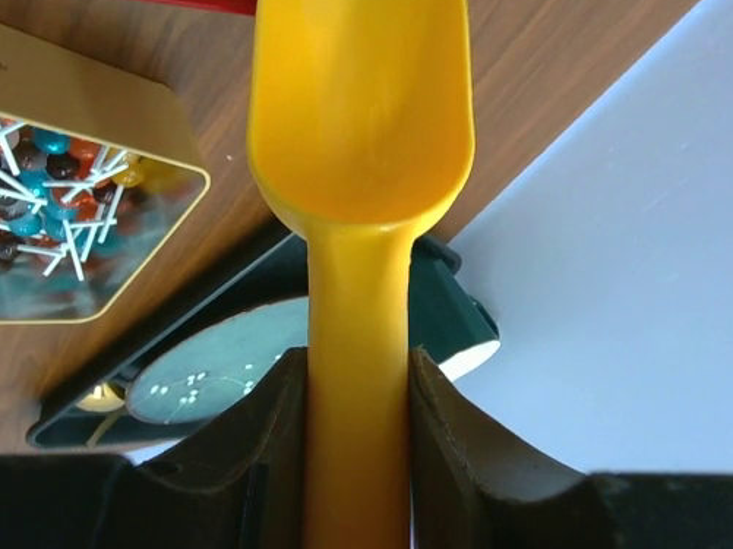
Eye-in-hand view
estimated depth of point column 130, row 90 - 23.0 centimeters
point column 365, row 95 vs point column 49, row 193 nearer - Point column 365, row 95
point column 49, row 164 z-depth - 24.2 centimeters
